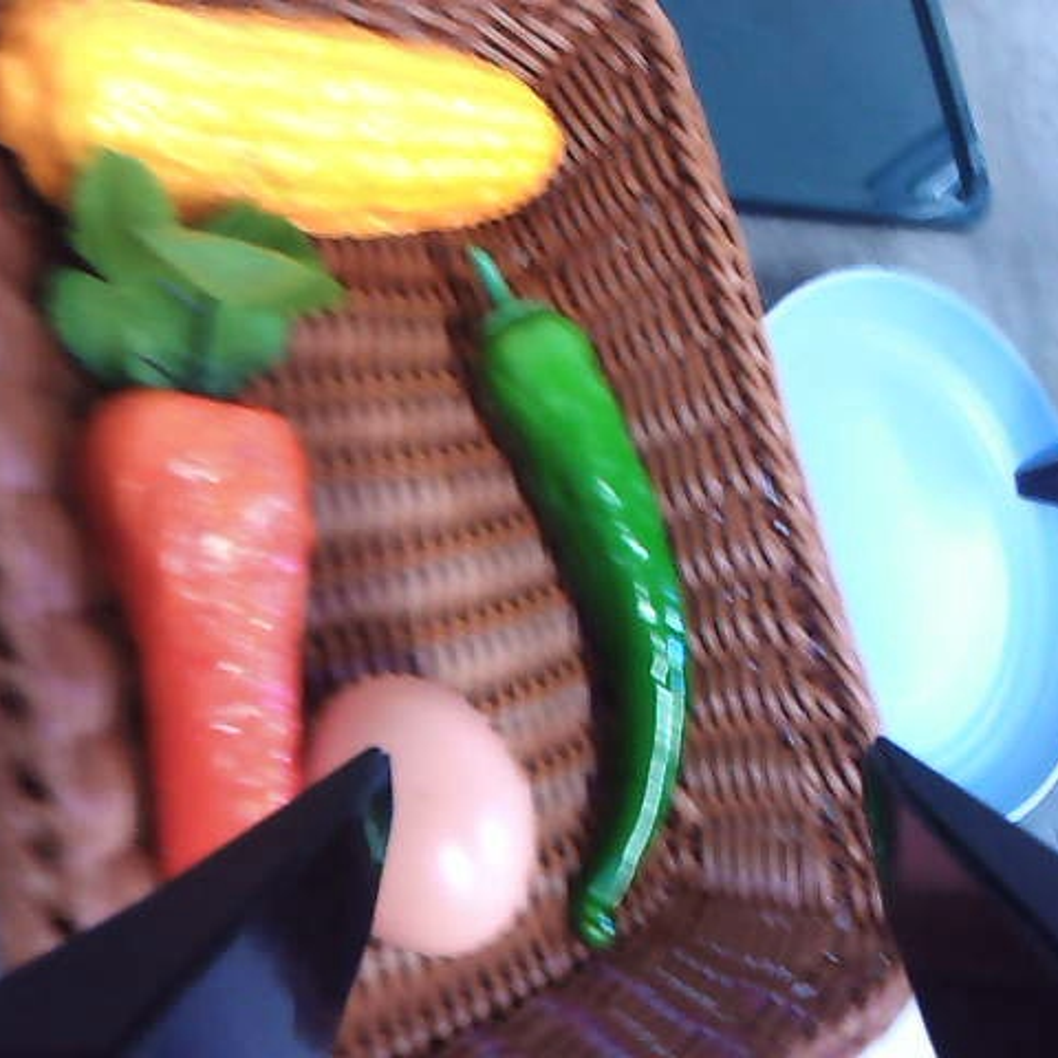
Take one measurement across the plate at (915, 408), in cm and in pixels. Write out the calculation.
True size ≈ 20.4 cm
Opposite edges: (880, 270), (1038, 800)
Size in the image = √((1038 - 880)² + (800 - 270)²) = 553 px
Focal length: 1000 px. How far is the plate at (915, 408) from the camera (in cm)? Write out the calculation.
Depth = focal length · true size / size in the image = 1000 · 20.4 / 553 = 36.9 cm
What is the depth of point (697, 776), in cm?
29.0
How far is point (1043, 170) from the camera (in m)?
0.55
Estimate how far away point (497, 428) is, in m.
0.27
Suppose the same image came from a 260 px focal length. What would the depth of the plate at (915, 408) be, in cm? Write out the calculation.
Depth = focal length · true size / size in the image = 260 · 20.4 / 553 = 9.6 cm
